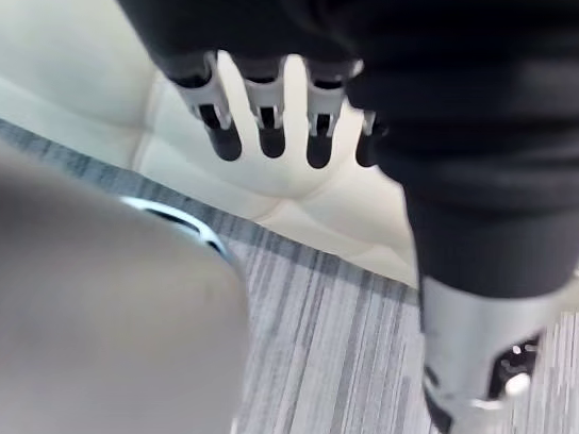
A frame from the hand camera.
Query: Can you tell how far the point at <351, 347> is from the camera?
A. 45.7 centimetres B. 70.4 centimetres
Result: B. 70.4 centimetres
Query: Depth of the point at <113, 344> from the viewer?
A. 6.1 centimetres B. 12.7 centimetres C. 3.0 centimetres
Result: B. 12.7 centimetres
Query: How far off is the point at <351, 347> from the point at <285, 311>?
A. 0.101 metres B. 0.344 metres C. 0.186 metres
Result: C. 0.186 metres
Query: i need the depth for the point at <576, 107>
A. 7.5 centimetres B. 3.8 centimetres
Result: B. 3.8 centimetres
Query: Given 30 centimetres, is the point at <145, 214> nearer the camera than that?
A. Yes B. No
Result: A. Yes
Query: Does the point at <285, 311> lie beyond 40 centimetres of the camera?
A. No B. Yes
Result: B. Yes
